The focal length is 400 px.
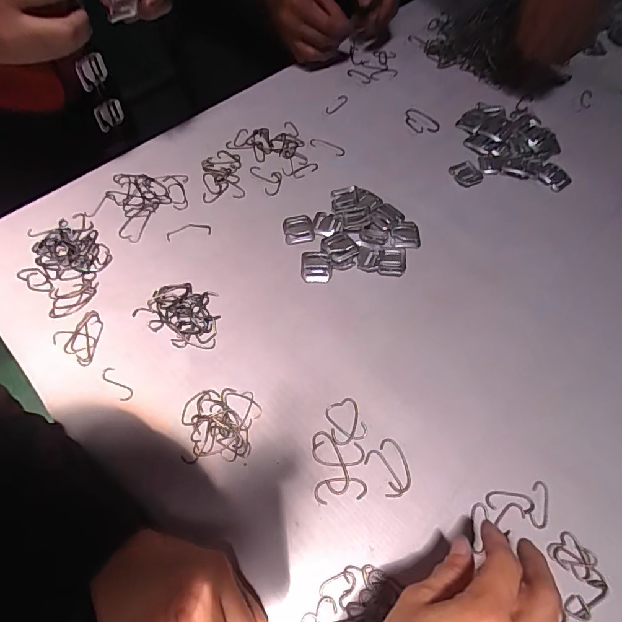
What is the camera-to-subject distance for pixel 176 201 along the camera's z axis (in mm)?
445

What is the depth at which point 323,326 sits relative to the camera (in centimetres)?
38.3

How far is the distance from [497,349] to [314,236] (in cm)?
21.1

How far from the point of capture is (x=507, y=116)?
50.9 cm

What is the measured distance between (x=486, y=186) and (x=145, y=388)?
0.420 metres

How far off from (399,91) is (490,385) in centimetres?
40.5

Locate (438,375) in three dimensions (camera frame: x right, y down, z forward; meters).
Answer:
(0.116, 0.058, 0.367)

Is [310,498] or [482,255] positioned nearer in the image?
[310,498]

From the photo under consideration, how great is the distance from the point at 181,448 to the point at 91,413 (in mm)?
81

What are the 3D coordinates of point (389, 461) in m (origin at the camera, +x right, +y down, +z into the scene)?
(0.063, 0.120, 0.322)

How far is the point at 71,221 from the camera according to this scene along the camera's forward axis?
42.7cm

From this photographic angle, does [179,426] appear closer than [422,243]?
Yes

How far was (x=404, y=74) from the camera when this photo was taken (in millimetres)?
568

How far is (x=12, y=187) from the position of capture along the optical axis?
1.444 ft

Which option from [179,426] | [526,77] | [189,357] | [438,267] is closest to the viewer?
[179,426]

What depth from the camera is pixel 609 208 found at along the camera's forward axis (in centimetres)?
45.1

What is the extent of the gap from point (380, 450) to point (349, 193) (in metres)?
0.273

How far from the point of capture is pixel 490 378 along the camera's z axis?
0.366 m

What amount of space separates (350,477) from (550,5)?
540mm

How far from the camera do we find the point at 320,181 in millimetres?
468

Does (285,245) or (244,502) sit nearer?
(244,502)

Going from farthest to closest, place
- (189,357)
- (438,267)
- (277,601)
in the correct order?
(438,267) → (189,357) → (277,601)

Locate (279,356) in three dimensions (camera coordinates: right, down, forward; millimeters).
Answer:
(-28, 41, 366)
